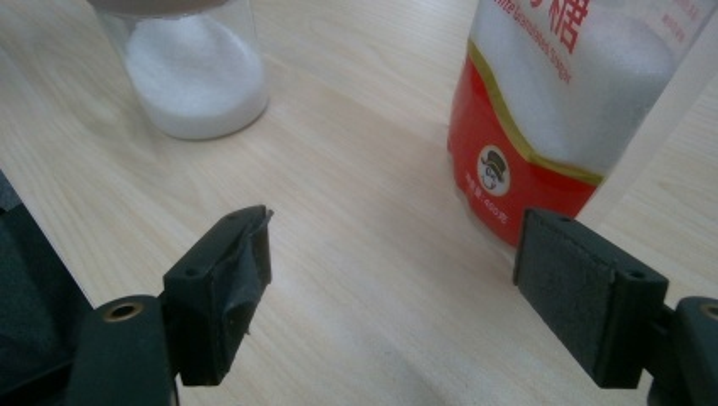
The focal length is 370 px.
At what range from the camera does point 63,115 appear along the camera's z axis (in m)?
0.245

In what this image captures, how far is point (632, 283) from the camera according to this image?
65 mm

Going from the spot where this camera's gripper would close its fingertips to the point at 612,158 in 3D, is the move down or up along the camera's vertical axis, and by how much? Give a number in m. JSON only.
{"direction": "up", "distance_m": 0.023}

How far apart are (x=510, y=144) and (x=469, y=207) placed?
4.7 centimetres

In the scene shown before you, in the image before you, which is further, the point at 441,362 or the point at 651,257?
the point at 651,257

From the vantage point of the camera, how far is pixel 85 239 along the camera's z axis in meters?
0.182

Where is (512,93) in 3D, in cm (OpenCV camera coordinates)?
(6.1, -4.3, 14.3)

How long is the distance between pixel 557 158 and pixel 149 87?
0.670 ft

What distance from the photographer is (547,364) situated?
0.469ft

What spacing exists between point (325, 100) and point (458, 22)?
0.543 feet

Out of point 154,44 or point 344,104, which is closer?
point 154,44

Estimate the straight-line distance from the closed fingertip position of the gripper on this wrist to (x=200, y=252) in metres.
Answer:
0.056

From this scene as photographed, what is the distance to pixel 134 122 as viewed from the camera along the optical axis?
240mm

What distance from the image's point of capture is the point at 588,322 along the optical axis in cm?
7.3

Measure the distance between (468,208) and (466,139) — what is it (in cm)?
3.8

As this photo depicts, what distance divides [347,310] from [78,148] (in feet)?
0.647

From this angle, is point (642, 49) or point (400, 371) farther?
point (400, 371)

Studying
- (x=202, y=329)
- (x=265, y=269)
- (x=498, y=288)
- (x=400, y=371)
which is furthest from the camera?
(x=498, y=288)

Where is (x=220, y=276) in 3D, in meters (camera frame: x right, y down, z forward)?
(-0.026, 0.014, 0.069)

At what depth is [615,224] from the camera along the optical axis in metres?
0.188

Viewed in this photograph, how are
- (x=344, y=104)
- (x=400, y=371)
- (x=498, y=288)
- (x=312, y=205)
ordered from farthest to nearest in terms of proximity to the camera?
1. (x=344, y=104)
2. (x=312, y=205)
3. (x=498, y=288)
4. (x=400, y=371)

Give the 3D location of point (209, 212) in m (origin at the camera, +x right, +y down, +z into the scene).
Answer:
(-0.078, 0.004, 0.193)

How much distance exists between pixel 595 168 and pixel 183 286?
12.4 centimetres

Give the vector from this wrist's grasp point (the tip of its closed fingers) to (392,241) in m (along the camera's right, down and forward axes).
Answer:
(0.008, 0.010, 0.068)

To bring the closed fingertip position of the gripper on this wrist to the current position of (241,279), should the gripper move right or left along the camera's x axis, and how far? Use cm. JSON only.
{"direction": "left", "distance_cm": 3.4}

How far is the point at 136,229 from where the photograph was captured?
18.6 centimetres

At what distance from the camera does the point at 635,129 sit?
4.17 inches
